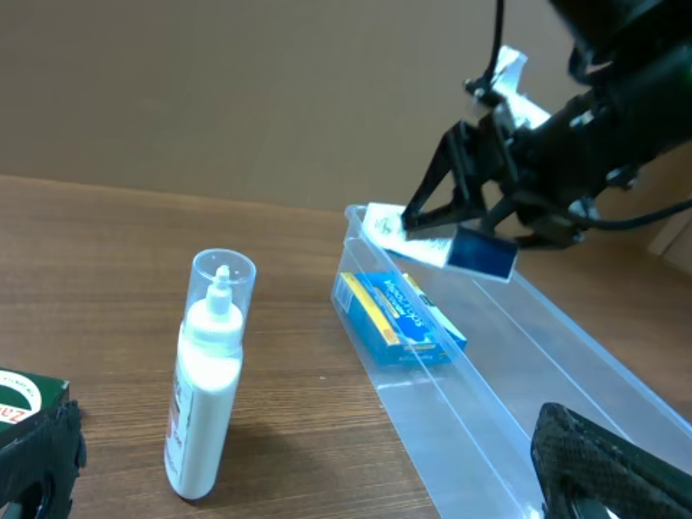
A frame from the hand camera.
In terms of distance to the camera, between the spot at <95, 400> and the spot at <541, 378> the larger belongs to the spot at <541, 378>.
